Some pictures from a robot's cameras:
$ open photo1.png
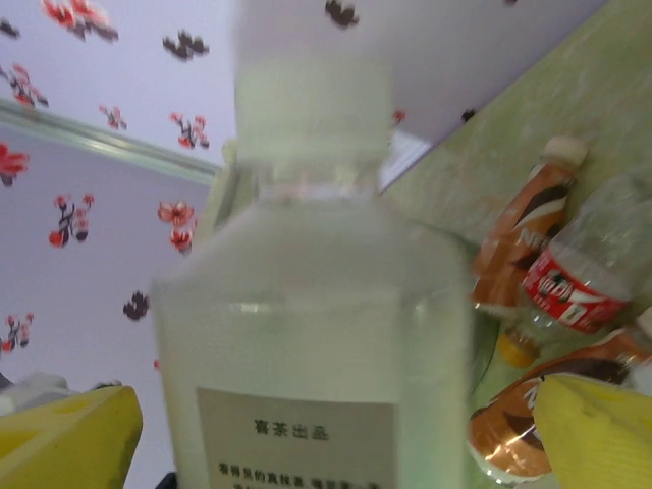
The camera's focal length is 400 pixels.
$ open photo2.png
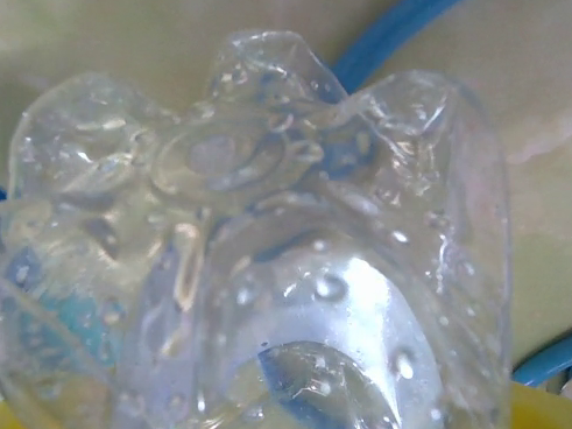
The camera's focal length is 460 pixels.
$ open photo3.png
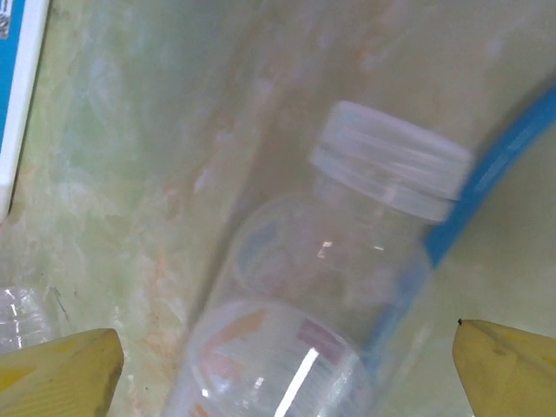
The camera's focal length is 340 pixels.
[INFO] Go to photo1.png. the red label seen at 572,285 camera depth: 25.9 cm
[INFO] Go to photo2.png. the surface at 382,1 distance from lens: 10.9 cm
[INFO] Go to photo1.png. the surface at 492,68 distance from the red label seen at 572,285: 33.3 cm
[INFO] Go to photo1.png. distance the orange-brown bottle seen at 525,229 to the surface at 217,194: 25.2 cm
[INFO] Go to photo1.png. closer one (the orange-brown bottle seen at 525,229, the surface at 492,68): the orange-brown bottle seen at 525,229
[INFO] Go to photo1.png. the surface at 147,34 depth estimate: 53.8 cm
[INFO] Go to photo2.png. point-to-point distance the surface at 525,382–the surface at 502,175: 9.0 cm
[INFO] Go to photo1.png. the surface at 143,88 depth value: 64.6 cm
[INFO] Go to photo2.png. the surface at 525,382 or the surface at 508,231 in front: the surface at 508,231
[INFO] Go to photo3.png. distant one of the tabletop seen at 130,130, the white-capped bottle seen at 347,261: the tabletop
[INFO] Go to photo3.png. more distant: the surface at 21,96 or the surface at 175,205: the surface at 21,96
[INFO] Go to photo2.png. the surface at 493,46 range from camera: 11.5 cm
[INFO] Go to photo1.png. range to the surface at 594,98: 35.2 cm
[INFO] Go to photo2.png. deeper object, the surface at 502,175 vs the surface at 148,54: the surface at 502,175
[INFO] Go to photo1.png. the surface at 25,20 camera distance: 55.5 cm
